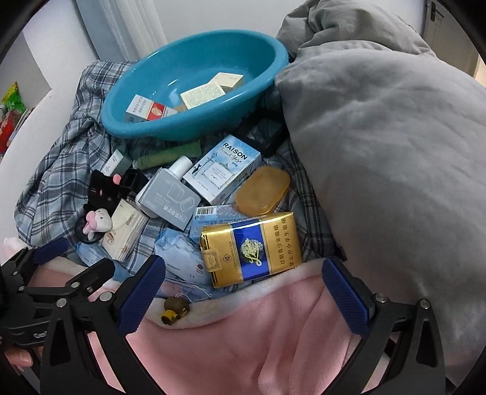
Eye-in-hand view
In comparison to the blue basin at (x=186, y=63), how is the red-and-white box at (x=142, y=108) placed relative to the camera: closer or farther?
Closer
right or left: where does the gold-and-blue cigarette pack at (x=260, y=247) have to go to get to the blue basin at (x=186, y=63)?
Left
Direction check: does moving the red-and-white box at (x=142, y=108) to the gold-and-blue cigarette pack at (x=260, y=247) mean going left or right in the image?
Right
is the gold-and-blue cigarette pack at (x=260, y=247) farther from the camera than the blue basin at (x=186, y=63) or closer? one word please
Closer
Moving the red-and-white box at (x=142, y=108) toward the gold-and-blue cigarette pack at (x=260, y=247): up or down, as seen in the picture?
Down
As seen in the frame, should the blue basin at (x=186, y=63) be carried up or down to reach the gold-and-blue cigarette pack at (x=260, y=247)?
Down
